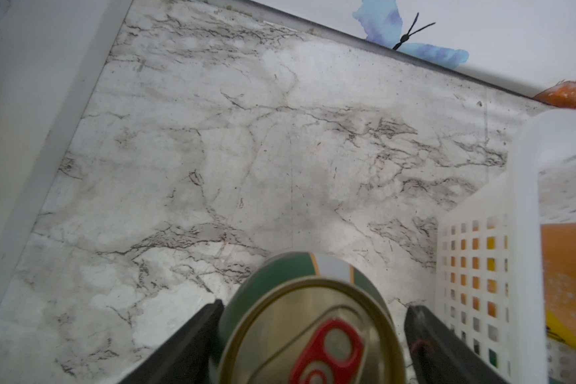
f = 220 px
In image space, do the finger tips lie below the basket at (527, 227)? yes
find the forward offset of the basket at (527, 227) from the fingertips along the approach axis roughly 1.1 cm
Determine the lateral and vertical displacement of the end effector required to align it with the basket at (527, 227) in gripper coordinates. right by 8.5 cm / up by 3.5 cm
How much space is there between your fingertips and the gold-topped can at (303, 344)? roughly 3.5 cm
